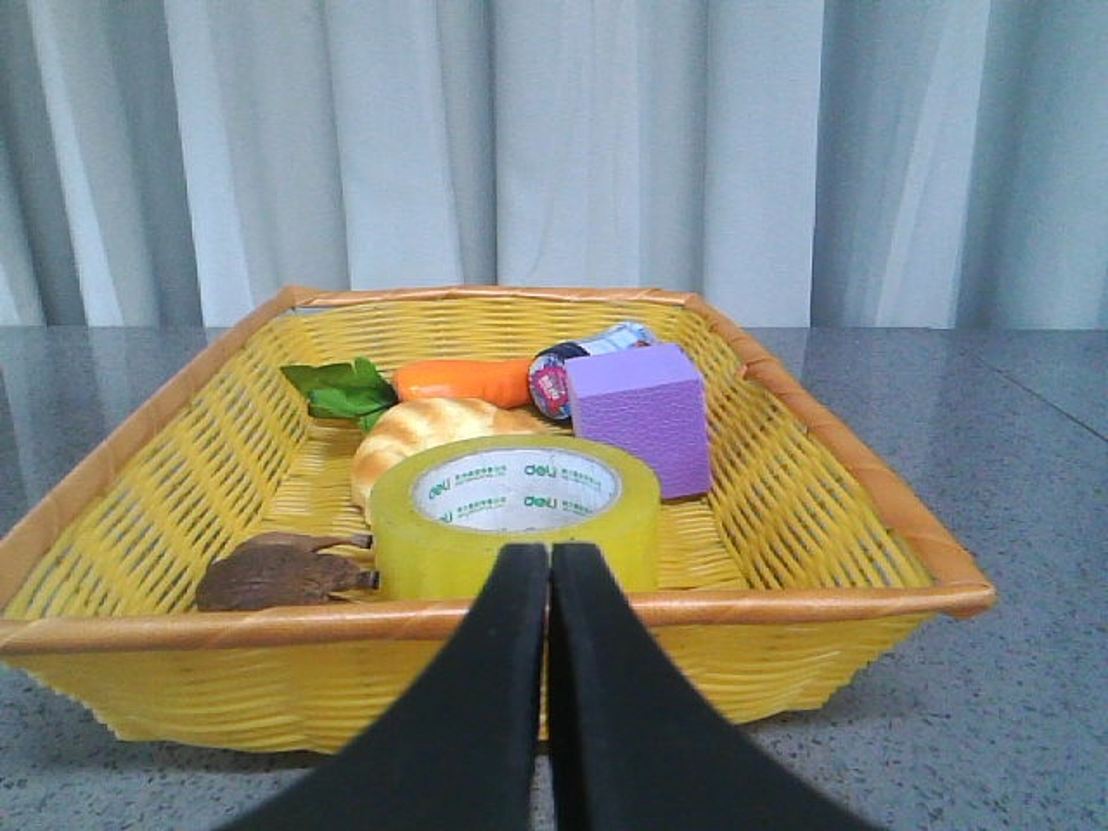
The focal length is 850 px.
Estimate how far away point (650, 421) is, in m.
0.40
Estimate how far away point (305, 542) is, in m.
0.31
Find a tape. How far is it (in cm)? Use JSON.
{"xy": [516, 513], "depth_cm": 36.8}
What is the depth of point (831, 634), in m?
0.24
